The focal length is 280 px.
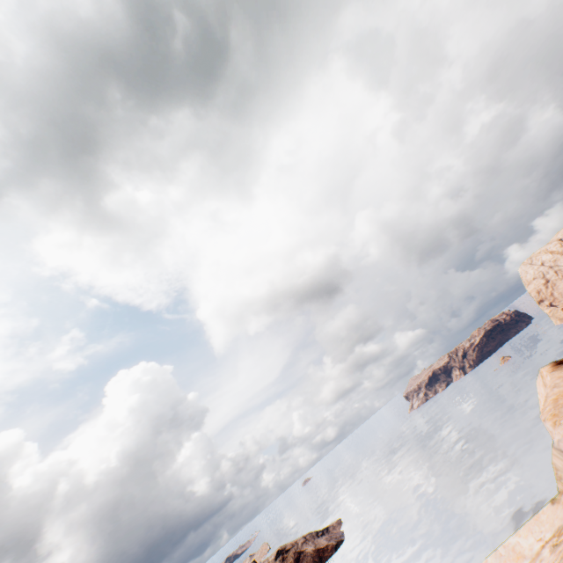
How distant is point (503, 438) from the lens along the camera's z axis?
70.0 metres

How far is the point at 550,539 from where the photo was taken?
1149cm

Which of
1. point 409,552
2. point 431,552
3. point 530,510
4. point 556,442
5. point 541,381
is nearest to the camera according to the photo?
point 556,442

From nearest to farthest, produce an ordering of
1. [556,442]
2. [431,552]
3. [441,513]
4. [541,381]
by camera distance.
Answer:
1. [556,442]
2. [541,381]
3. [431,552]
4. [441,513]

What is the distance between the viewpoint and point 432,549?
52.9 meters

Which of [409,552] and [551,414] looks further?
[409,552]

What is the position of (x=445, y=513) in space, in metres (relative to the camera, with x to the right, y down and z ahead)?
(35.01, 49.46, 60.06)

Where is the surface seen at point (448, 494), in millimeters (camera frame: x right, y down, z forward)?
(39047, 49968, 65938)

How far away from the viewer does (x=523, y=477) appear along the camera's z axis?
170 feet

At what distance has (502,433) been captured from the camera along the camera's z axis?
2862 inches

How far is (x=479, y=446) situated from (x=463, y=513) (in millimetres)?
26662

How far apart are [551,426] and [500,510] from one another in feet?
157

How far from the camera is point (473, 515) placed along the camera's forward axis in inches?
2072

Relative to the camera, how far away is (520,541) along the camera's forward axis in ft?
42.1

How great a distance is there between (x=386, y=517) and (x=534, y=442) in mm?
45352

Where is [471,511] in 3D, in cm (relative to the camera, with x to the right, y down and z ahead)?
(3658, 4438, 5431)

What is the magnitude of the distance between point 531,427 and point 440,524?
30488 millimetres

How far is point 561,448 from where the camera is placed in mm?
12867

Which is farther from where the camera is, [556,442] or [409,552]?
[409,552]

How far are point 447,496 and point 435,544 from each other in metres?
15.4

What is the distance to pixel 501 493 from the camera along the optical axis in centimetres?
5244

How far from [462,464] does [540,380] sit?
6613 cm

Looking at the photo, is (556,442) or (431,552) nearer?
(556,442)
